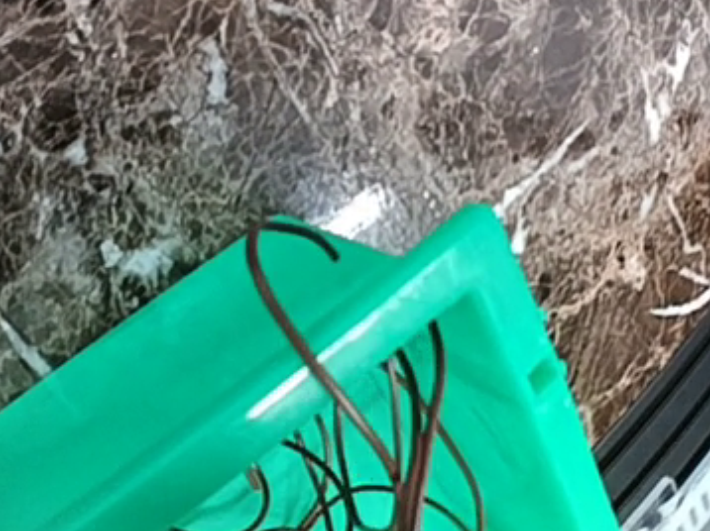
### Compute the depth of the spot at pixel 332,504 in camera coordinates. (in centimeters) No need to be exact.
19 cm

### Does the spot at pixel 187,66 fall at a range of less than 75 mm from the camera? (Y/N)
N

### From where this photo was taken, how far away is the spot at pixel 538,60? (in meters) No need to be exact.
0.20 m

